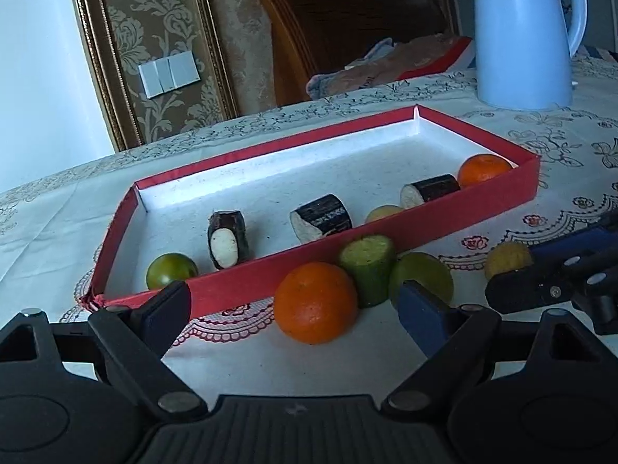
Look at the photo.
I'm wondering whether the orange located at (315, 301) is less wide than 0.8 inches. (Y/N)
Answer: N
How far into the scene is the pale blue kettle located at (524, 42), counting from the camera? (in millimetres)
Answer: 426 millimetres
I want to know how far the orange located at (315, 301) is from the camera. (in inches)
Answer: 7.1 inches
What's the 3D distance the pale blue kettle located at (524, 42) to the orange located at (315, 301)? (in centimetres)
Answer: 45.6 centimetres
